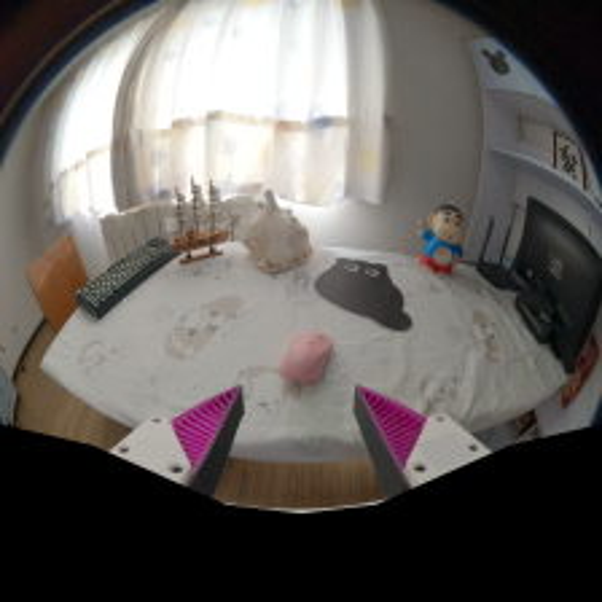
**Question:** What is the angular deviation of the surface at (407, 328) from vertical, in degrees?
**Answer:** 90°

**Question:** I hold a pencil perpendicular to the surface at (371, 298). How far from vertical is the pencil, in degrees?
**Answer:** 2°

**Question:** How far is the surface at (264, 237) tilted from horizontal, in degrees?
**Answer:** 69°

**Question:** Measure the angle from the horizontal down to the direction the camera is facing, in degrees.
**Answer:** 37°

